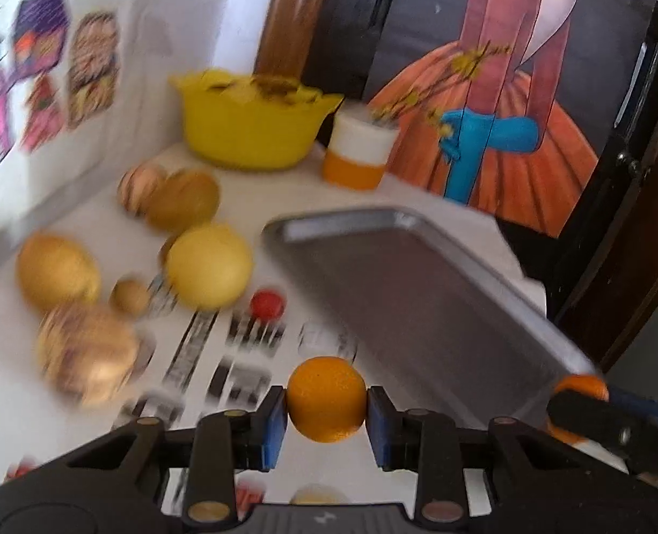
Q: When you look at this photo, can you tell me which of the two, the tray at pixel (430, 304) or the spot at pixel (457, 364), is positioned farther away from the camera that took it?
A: The tray at pixel (430, 304).
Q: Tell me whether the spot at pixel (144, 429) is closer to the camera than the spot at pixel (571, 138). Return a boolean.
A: True
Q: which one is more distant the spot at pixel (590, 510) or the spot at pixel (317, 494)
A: The spot at pixel (317, 494).
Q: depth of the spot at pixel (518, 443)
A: 0.078 meters.
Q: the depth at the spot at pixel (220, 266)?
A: 0.235 meters.
